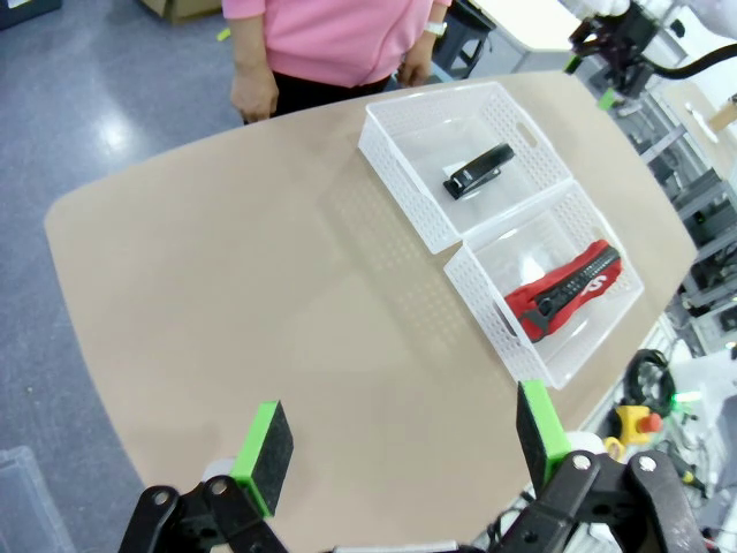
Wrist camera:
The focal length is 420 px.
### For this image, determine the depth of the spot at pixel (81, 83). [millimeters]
1464 mm

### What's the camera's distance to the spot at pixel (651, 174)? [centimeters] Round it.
89 cm

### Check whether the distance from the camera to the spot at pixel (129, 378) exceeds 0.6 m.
No

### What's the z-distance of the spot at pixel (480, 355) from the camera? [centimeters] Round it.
52 cm

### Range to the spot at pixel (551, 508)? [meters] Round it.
0.07 m

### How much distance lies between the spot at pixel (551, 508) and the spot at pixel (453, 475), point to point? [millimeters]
416 mm

